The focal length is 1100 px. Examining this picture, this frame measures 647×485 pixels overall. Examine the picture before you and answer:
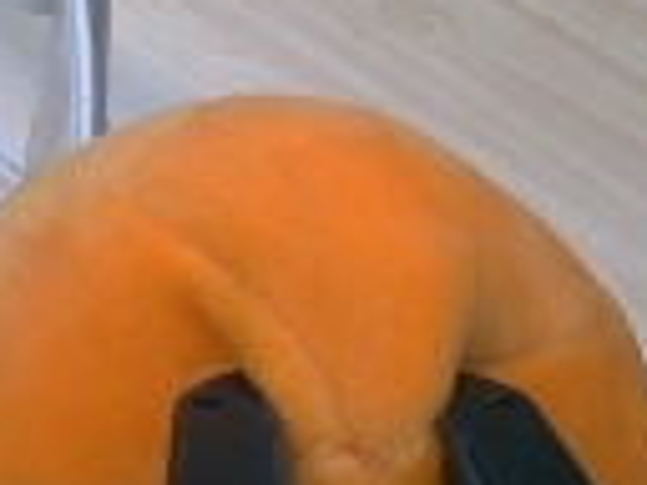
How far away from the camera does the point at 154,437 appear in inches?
4.20

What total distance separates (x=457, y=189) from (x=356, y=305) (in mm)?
40

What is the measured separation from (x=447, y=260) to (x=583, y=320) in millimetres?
30

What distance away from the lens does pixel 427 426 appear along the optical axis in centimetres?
9.4

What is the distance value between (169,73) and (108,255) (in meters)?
0.38

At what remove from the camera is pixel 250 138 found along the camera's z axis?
0.14 m

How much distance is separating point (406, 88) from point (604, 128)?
88mm

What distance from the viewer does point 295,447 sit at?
0.09m

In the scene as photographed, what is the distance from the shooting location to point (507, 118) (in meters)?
0.49

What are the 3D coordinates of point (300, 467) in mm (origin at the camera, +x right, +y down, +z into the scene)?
(-2, 19, 91)

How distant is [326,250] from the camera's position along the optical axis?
0.367 feet

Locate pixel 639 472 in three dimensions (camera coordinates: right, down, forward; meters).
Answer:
(0.038, 0.028, 0.132)

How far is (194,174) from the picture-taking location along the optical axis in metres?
0.12

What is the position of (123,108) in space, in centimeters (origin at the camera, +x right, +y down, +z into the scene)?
(-8.5, -5.6, 47.0)

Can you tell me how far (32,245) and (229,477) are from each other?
0.06 m

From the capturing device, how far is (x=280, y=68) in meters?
0.49

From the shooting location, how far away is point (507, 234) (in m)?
0.14
